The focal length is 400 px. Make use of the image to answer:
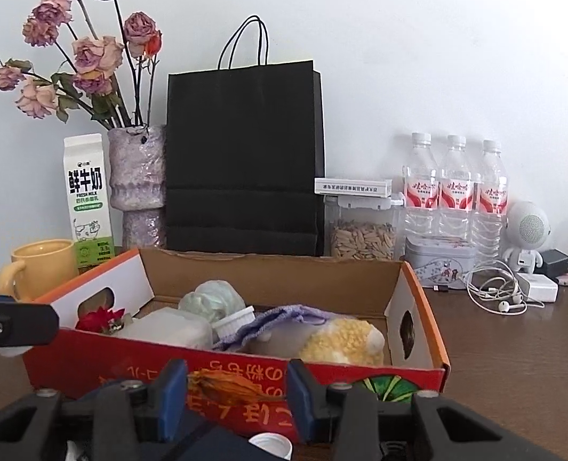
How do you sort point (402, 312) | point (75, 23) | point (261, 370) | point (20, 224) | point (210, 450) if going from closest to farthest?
point (210, 450) → point (261, 370) → point (402, 312) → point (75, 23) → point (20, 224)

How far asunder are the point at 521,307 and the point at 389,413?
49.1 cm

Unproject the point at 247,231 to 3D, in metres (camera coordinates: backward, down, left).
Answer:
(-0.621, 0.002, 0.057)

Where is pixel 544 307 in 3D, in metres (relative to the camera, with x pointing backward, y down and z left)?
(-0.473, 0.096, -0.379)

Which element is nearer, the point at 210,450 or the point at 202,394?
the point at 210,450

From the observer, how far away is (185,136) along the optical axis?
0.619 metres

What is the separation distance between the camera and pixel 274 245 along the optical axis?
61.2cm

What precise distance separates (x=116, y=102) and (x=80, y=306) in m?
0.396

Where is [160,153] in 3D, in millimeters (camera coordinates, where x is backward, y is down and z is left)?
(-640, -133, 205)

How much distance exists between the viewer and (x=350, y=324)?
292 mm

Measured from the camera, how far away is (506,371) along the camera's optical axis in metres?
0.323

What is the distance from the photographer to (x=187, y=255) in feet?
1.519

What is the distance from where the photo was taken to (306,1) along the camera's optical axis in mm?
630

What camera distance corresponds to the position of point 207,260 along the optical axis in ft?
1.507

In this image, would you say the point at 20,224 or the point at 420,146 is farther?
the point at 20,224

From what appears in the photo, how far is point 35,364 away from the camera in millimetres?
264

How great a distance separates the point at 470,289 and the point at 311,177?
28.3 centimetres

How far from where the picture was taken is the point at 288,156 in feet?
1.911

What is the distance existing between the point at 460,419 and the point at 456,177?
598mm

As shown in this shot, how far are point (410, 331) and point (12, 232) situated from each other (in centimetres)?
100.2

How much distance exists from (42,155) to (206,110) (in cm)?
48.7

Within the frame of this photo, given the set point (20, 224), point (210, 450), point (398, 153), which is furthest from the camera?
point (20, 224)

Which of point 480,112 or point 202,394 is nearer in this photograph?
point 202,394
